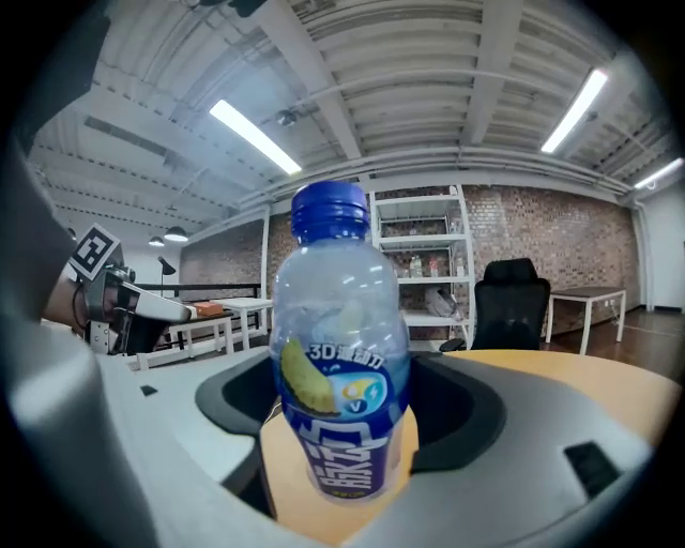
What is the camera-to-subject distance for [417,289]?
2083 millimetres

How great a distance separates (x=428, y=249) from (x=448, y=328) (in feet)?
3.628

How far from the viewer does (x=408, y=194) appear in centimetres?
223.9

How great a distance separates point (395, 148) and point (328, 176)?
1.129 metres

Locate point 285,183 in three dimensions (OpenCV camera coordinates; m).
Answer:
(-0.932, -1.451, 2.369)

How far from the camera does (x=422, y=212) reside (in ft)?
6.174

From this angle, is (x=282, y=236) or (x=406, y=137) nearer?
(x=406, y=137)

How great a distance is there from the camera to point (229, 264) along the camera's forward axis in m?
3.776

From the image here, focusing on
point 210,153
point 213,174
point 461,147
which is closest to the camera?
point 461,147

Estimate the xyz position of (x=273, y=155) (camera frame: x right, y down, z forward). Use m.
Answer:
(-0.762, -1.291, 1.484)

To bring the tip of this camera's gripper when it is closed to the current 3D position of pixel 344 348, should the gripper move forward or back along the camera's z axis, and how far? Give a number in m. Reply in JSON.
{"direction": "back", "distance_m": 0.050}

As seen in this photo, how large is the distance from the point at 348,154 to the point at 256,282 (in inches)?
118.97

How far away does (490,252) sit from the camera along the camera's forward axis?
1753 mm

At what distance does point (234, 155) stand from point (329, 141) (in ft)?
4.987

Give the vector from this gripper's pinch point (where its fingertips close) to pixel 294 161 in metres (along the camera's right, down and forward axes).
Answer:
(-0.556, -1.374, 1.553)

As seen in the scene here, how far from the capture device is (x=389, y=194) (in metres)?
2.349

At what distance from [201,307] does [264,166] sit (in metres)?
2.559

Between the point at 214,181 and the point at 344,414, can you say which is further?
the point at 214,181

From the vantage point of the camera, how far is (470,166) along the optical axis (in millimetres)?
1840

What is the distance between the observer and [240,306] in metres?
1.661

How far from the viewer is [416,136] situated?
1755 millimetres

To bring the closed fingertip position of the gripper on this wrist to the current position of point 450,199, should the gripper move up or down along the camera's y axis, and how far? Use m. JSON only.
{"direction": "up", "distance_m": 0.808}

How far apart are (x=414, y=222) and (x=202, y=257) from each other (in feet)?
20.472

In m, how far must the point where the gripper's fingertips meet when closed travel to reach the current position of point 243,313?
1.986

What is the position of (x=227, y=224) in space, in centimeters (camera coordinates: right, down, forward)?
(-325.7, -136.9, 393.3)

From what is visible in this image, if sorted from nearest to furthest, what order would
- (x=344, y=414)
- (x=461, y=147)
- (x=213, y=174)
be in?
(x=344, y=414) < (x=461, y=147) < (x=213, y=174)

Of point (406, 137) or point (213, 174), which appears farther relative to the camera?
point (213, 174)
